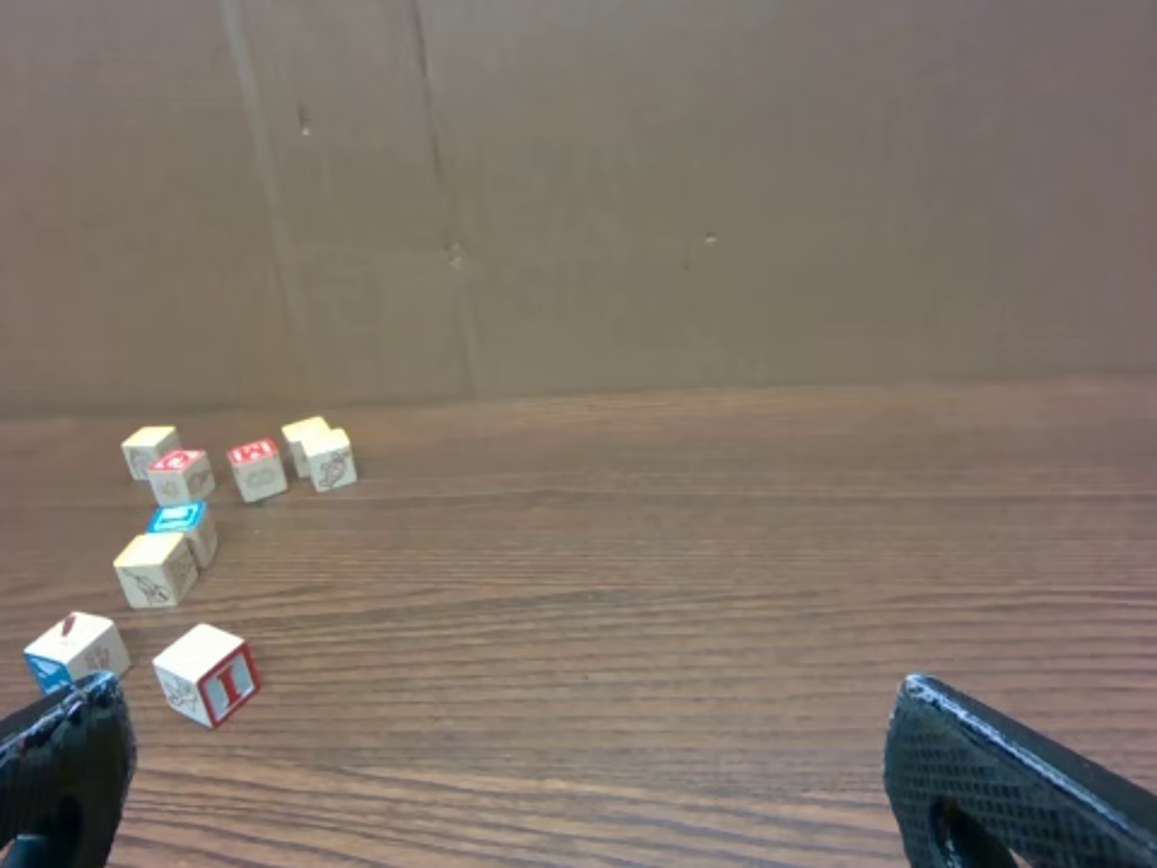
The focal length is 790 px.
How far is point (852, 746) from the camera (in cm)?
30.2
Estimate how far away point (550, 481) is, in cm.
52.0
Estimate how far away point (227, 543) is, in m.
0.496
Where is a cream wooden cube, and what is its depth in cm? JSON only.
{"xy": [155, 570], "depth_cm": 42.9}
